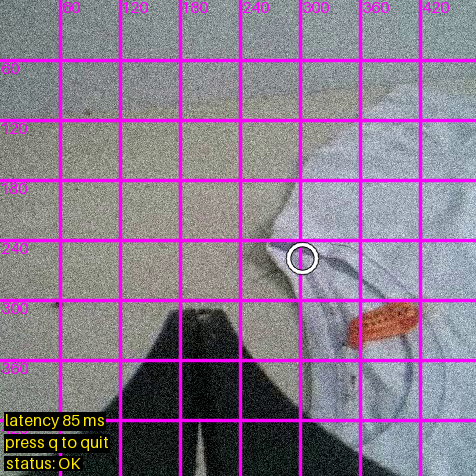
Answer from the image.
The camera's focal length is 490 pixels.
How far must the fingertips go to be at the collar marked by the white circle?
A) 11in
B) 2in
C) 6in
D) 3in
A
